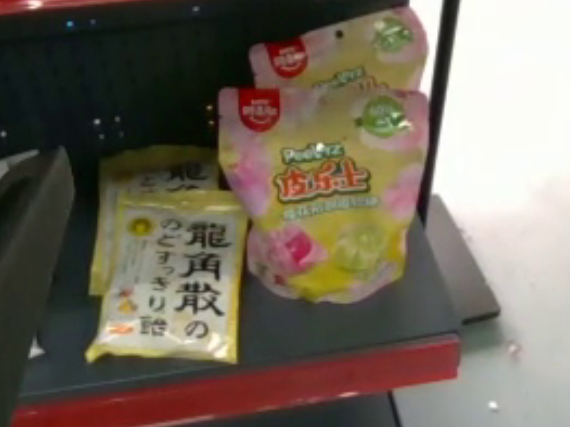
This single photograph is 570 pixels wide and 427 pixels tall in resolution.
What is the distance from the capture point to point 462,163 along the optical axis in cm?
158.2

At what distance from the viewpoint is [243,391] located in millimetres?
629

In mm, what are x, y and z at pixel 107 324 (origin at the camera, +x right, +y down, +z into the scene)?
(-153, 96, 631)

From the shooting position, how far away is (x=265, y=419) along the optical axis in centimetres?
104.8

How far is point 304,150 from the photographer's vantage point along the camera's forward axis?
581 mm

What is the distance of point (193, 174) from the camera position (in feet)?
2.544

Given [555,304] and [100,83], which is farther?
[555,304]

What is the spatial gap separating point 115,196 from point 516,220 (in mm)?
984

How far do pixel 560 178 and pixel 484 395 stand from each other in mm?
549

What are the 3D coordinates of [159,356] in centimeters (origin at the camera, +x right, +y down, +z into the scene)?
(-10.7, 12.3, 62.6)

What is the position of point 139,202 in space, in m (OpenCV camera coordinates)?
(-0.146, -0.011, 0.734)

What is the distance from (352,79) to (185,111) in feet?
0.794

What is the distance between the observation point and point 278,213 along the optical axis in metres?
0.610

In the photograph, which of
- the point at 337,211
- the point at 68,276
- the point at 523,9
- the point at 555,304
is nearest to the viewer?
the point at 337,211

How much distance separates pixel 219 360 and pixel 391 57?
303 mm

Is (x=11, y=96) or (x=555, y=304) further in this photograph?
(x=555, y=304)

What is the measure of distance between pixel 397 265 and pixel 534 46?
52.60 inches

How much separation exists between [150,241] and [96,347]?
11.7 cm

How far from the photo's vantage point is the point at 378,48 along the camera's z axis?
2.072 feet

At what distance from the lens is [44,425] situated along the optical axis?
0.610m

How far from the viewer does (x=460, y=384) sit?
49.58 inches

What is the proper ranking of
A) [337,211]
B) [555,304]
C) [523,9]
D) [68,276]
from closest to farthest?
1. [337,211]
2. [68,276]
3. [555,304]
4. [523,9]

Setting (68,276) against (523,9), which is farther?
(523,9)
